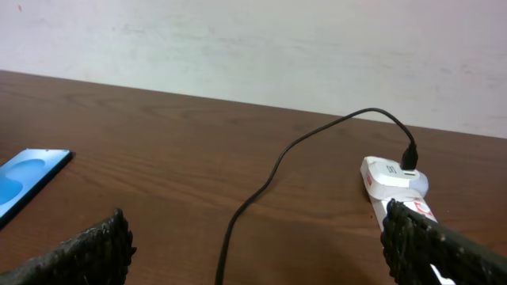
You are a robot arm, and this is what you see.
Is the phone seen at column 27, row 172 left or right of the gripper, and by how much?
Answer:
Just about 308 mm to the left.
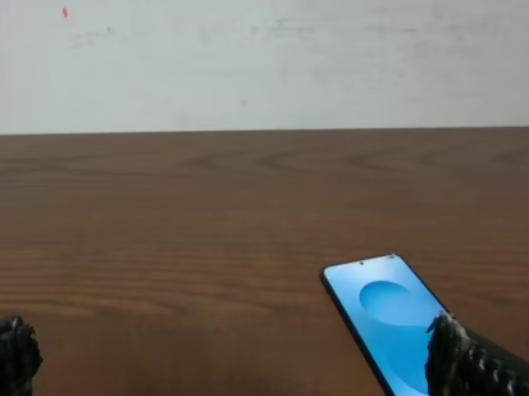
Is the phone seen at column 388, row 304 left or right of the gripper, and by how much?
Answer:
Just about 114 mm to the right.
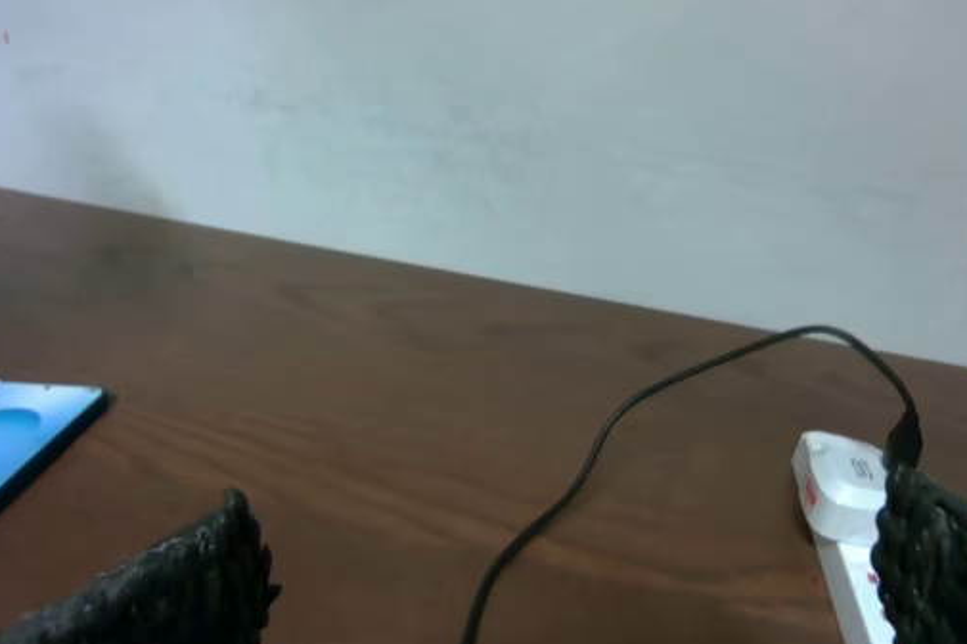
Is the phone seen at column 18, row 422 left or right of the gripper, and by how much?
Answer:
Just about 318 mm to the left.
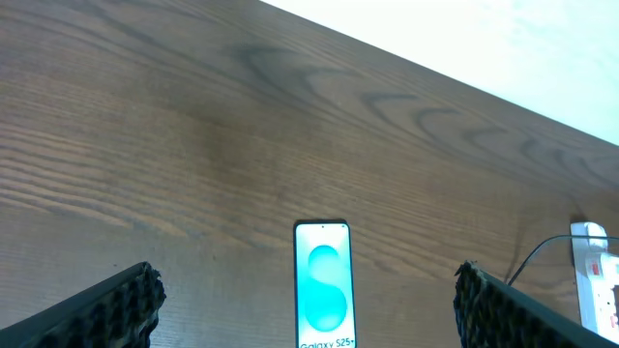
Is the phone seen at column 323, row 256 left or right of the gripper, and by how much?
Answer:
Just about 14 mm to the right.
